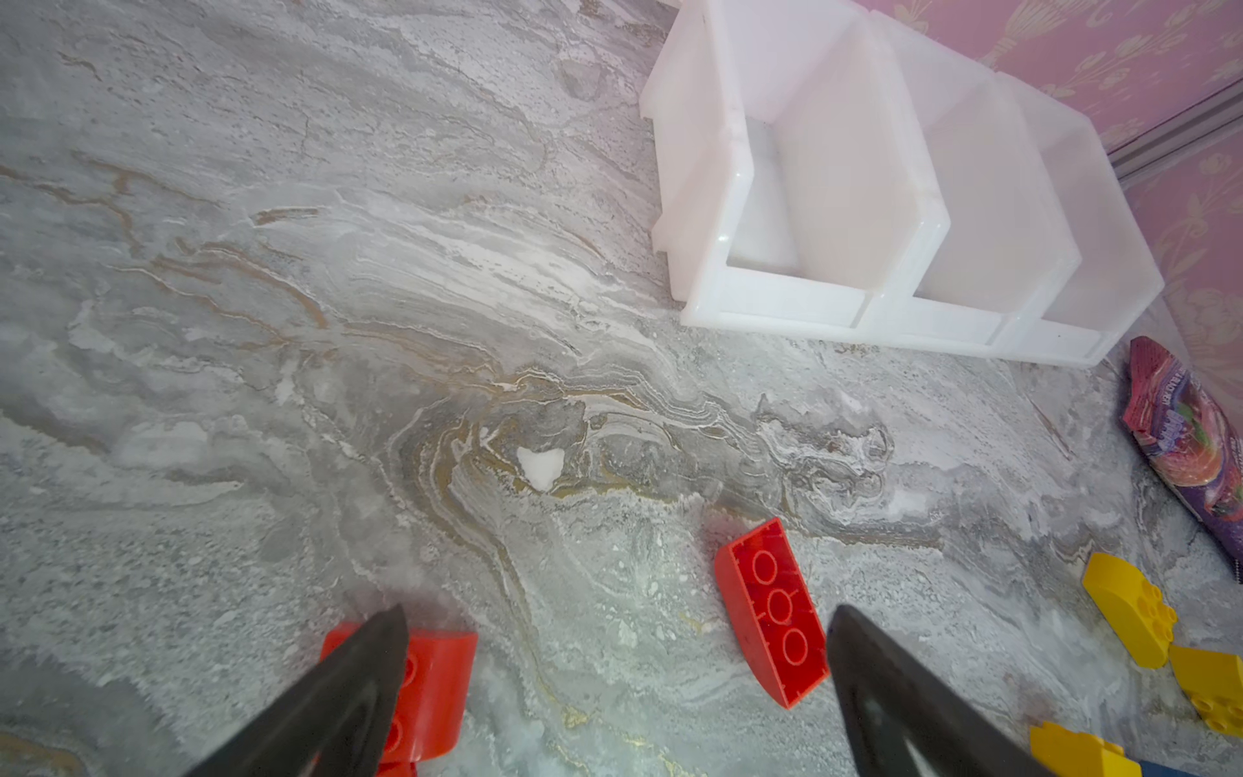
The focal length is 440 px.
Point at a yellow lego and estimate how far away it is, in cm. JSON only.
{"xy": [1128, 597], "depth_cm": 28.9}
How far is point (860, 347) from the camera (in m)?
0.290
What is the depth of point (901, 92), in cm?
24.4
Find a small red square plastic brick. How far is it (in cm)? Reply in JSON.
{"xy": [774, 619], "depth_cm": 18.8}
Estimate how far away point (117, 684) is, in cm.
12.9
